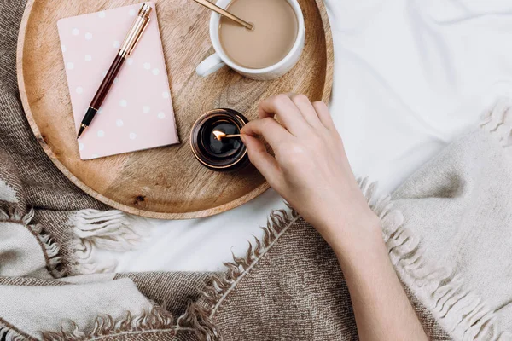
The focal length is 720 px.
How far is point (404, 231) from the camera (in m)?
0.712
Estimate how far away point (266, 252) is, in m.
0.728
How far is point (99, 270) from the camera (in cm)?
79.7
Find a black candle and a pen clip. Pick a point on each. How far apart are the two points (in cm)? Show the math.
Black candle: pixel (220, 144), depth ≈ 71.5 cm
Pen clip: pixel (139, 37), depth ≈ 73.9 cm
Gap across the image ≈ 14.0 cm
Depth gap = 73.9 − 71.5 = 2.4 cm
Straight-line distance = √(gap across the image² + depth gap²) = √(14.0² + 2.4²) = 14.2 cm
